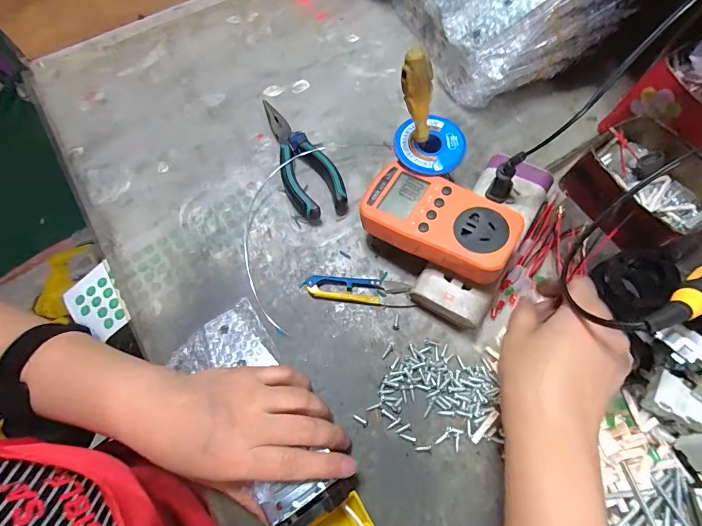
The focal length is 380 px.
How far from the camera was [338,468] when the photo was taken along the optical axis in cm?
25.7

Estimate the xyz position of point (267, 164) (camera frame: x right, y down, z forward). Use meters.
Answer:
(-0.089, -0.104, 0.401)

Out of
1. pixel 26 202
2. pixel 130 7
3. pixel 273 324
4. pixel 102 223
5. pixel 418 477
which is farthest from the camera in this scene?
pixel 26 202

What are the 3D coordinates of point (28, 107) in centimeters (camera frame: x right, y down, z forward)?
(-117.0, -56.4, 137.1)

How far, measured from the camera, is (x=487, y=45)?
14.40 inches

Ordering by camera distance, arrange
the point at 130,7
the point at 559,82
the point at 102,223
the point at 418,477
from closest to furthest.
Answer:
the point at 418,477
the point at 102,223
the point at 559,82
the point at 130,7

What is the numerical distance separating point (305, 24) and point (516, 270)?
1.294ft

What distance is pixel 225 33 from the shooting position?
0.470 m

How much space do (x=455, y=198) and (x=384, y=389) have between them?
0.171 meters

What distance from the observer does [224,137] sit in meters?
0.410

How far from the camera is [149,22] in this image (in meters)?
0.464

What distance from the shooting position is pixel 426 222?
0.311 m

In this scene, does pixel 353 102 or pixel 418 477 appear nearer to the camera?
pixel 418 477

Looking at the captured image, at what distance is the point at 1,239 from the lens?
4.677 feet

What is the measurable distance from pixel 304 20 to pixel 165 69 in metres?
0.182

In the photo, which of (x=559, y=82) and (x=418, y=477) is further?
(x=559, y=82)

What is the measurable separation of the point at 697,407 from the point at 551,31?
13.76 inches

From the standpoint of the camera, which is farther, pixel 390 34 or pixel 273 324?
pixel 390 34

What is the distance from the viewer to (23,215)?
4.676 ft

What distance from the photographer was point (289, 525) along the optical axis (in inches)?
9.47

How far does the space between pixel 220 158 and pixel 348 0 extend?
11.40 inches

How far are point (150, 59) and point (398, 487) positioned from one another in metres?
0.526

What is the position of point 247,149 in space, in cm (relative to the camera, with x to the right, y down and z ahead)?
(-11.2, -12.2, 40.6)
